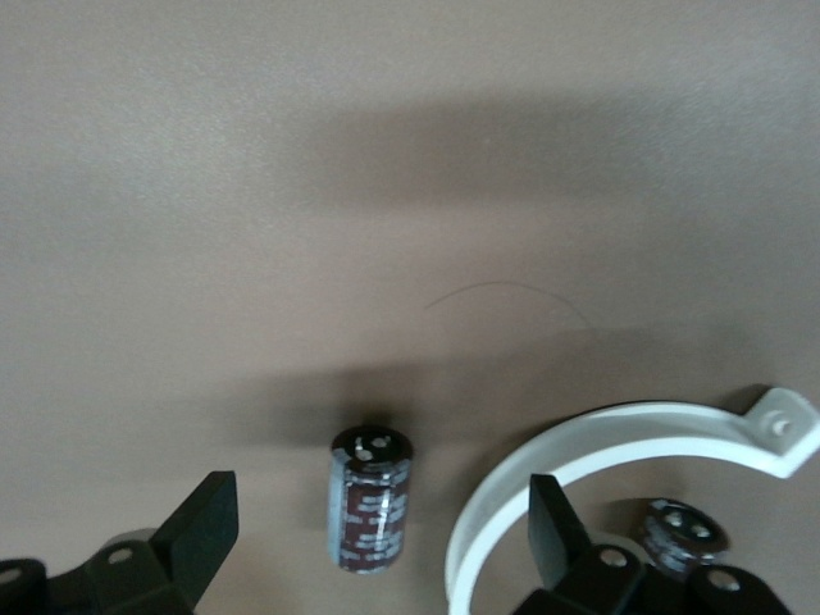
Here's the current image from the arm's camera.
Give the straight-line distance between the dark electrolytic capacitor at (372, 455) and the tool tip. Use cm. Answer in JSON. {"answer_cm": 1.7}
